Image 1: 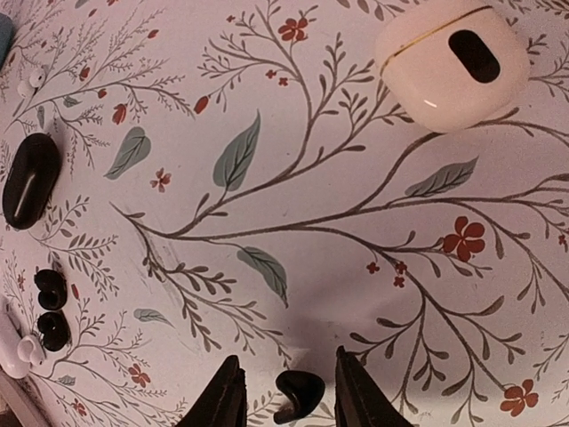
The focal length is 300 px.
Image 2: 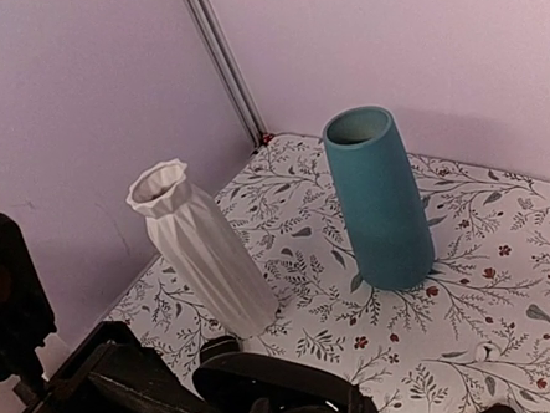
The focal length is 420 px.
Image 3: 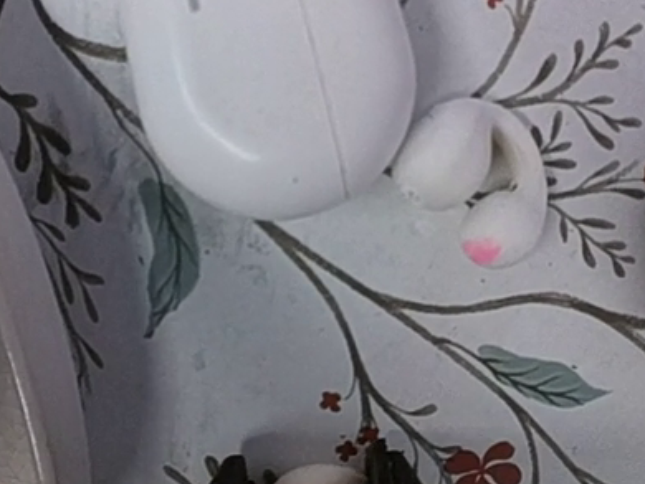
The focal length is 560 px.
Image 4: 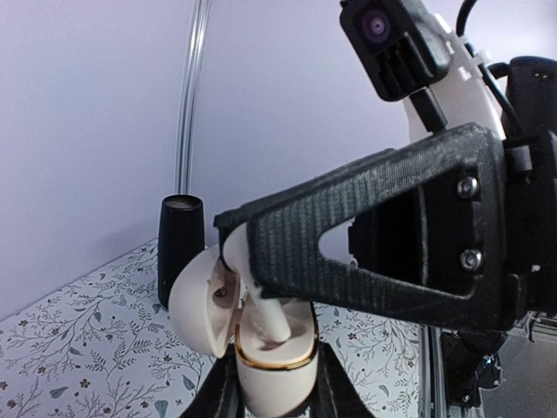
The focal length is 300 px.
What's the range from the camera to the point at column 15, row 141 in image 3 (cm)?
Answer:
9.0cm.
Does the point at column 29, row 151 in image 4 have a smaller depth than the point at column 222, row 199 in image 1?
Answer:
No.
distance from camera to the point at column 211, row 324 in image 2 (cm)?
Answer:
56.8cm.
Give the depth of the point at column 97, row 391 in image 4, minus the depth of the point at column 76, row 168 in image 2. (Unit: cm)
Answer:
-31.9cm.
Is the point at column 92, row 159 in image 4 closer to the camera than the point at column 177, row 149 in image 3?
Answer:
No.
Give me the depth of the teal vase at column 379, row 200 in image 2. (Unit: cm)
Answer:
40.7cm.
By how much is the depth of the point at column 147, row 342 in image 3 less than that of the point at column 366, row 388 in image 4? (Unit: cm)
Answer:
30.9cm.
